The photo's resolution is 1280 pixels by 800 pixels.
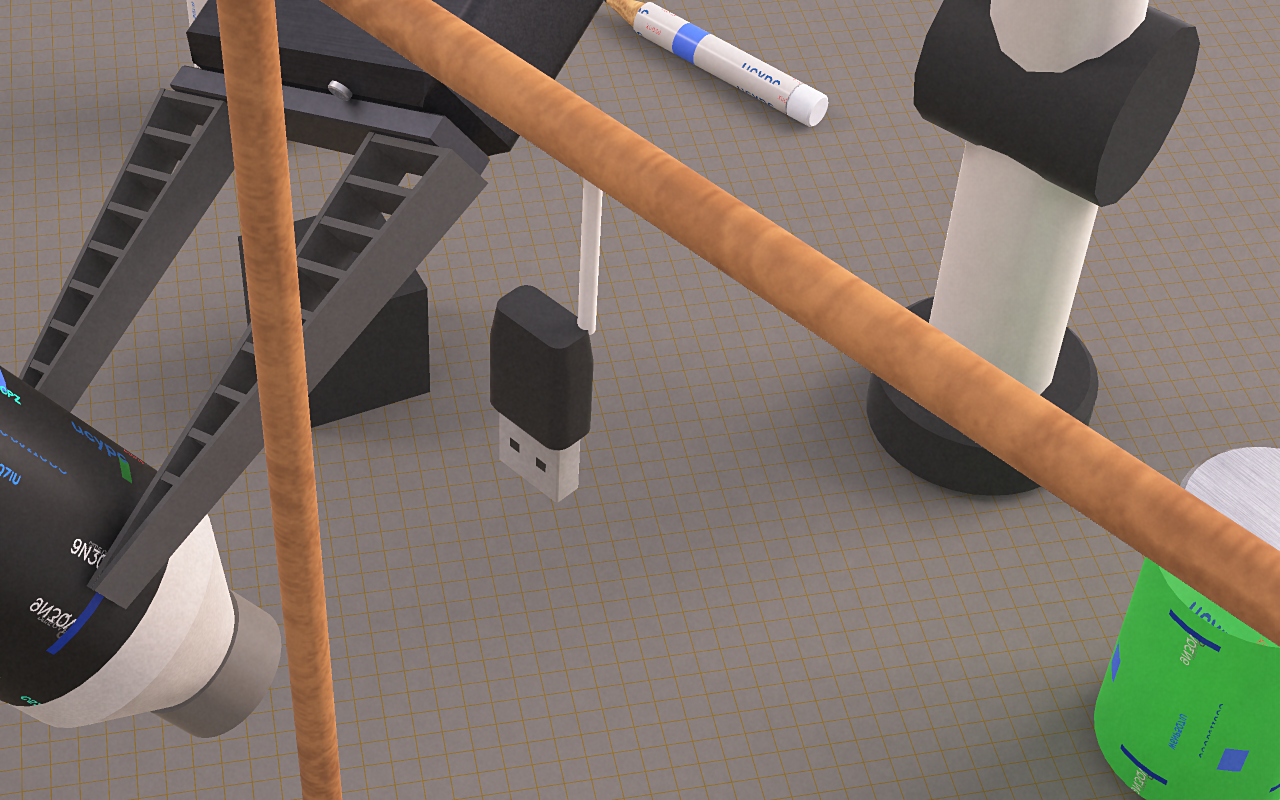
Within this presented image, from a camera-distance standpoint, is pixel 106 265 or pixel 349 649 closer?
pixel 106 265

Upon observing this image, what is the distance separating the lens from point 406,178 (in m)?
0.985

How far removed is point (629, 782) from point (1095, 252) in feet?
1.190

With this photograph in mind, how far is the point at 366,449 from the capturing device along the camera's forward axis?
2.838 feet

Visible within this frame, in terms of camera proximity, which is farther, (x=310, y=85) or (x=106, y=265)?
(x=106, y=265)

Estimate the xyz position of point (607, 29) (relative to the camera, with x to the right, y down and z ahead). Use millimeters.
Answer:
(-16, -186, 1074)

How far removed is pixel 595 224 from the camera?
27.1 centimetres

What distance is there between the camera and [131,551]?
39.6 cm

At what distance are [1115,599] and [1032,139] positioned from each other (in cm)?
19.5

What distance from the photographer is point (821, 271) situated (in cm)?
24.3

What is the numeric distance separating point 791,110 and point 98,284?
602mm

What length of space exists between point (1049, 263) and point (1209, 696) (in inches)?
6.97

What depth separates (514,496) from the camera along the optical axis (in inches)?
33.52

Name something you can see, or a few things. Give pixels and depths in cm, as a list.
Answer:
- plug [540,388]: 28.8 cm

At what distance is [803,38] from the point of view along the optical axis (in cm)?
107.7

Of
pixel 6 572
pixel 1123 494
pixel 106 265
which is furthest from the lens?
pixel 106 265

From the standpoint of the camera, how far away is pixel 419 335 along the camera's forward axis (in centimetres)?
86.4

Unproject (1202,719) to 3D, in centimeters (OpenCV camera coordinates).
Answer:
(18.9, 10.7, 71.7)
